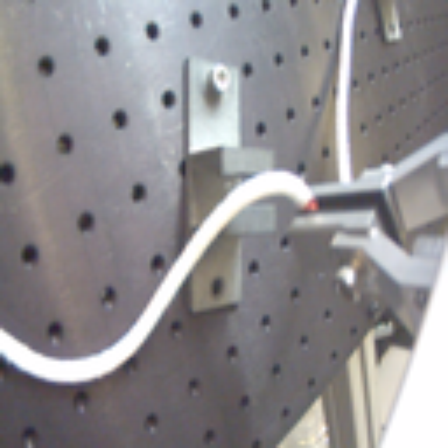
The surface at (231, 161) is 1.1 in above the table.
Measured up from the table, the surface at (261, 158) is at 1.1 in.
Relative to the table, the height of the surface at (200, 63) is 0.0 in.
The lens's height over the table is 5.6 in.
